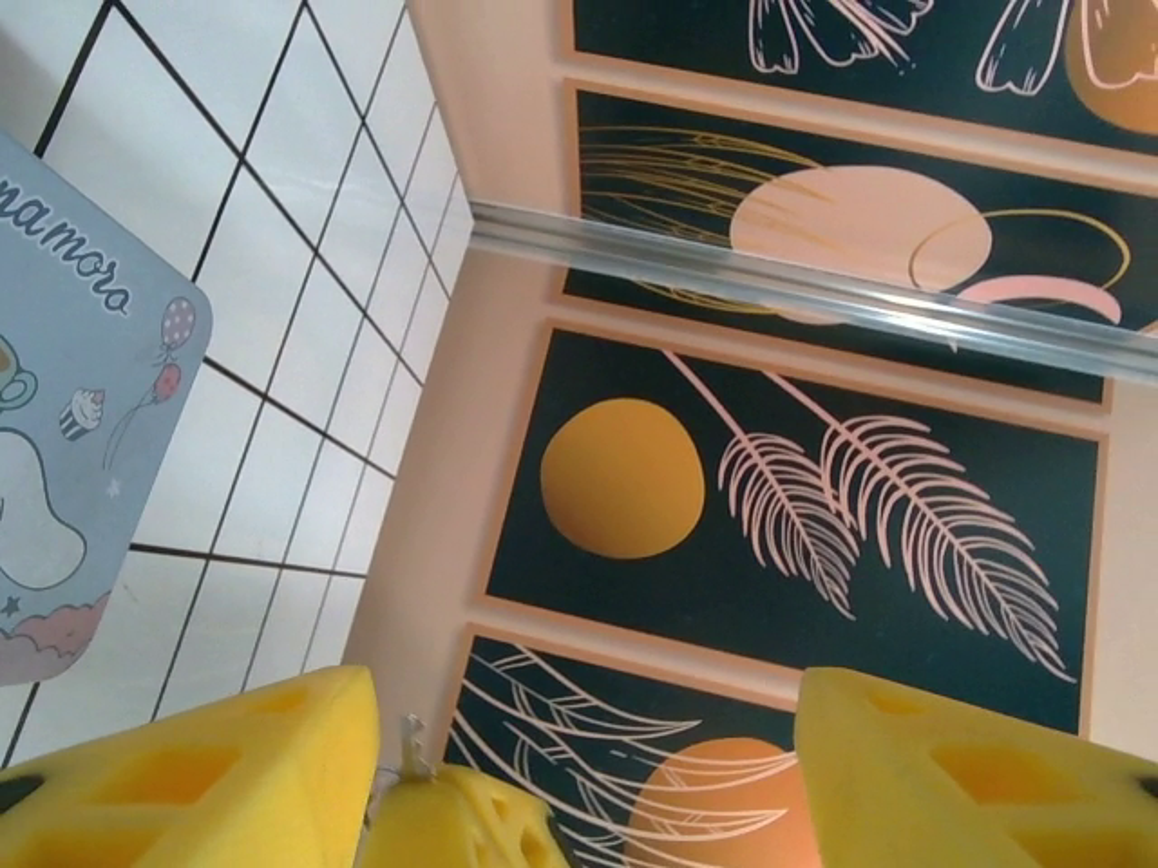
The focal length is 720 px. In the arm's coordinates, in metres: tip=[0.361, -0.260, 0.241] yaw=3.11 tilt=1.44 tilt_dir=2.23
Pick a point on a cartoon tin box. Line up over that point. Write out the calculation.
Cartoon tin box: pixel (102, 326)
Going straight down, the gripper lands: left of the picture
Offset right in the picture ≈ 0.059 m
Offset up in the picture ≈ -0.085 m
Picture right, in the arm's axes = (cos(yaw), sin(yaw)) = (cos(3.11), sin(3.11)) = (-1.000, 0.032)
Picture up, in the arm's axes = (-sin(yaw), cos(yaw)) = (-0.032, -1.000)
Move = offset right * picture right + offset up * picture up = 0.059 * (-1.000, 0.032) + (-0.085) * (-0.032, -1.000) = (-0.056, 0.087) m
Goal = tip + move = (0.361, -0.260) + (-0.056, 0.087) = (0.305, -0.173) m
Length of the move = sqrt((-0.056)^2 + 0.087^2) = 0.103 m
Lined up before the move (within 0.02 m)? 0.103 >= 0.02, so no
